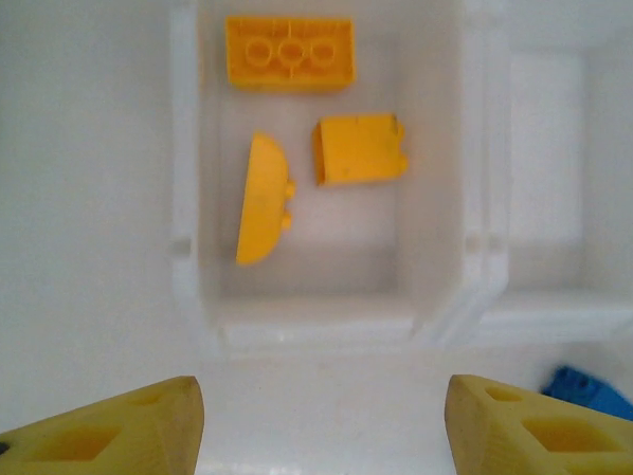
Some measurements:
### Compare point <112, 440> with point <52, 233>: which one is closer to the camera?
Point <112, 440>.

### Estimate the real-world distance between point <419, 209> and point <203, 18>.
0.127 m.

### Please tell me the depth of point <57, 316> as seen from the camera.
0.218 m.

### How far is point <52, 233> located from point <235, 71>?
0.127 m.

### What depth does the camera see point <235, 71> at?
0.205 m.

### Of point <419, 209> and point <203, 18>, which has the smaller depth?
Point <203, 18>.

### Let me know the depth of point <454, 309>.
0.182 m.

